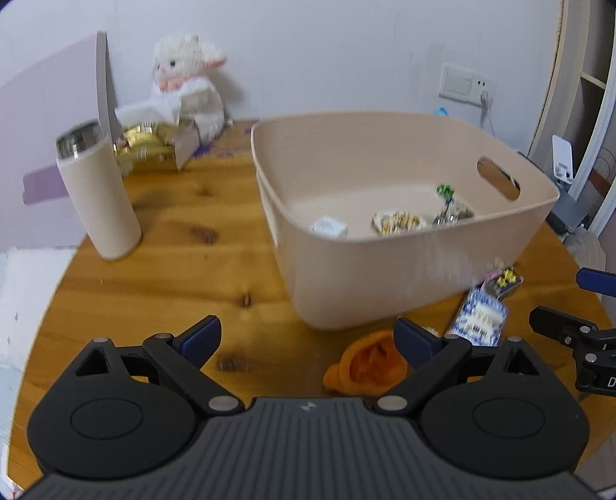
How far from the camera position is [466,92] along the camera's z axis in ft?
1.842

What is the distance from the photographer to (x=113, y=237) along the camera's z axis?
0.267m

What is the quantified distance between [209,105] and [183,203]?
0.245 metres

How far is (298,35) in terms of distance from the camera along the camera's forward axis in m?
0.471

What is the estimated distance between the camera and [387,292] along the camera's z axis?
0.196 m

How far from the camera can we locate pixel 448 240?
16.5 cm

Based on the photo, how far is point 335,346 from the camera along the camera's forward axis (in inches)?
8.87

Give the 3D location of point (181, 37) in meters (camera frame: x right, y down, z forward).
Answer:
(-0.235, -0.397, 0.383)

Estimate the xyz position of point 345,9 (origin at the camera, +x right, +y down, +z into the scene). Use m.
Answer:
(0.074, -0.497, 0.433)

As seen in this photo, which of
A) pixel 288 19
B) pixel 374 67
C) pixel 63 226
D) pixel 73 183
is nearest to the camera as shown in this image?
pixel 73 183

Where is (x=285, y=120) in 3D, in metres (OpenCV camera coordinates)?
(-0.024, -0.136, 0.278)

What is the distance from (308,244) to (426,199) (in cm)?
27.8

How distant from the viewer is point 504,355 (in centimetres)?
7.5

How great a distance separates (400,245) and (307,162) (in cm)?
20.0

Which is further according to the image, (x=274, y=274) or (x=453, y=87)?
(x=453, y=87)

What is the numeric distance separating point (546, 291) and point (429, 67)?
54.4cm

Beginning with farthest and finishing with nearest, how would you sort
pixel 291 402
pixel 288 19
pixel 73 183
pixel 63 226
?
pixel 63 226 > pixel 288 19 > pixel 73 183 > pixel 291 402

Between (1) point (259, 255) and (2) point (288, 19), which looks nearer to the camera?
(1) point (259, 255)

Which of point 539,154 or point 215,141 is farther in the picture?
point 539,154

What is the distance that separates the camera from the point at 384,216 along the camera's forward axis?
0.323m

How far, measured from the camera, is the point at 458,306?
253 millimetres

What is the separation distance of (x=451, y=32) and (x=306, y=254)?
0.671 metres

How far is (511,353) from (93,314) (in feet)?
1.081
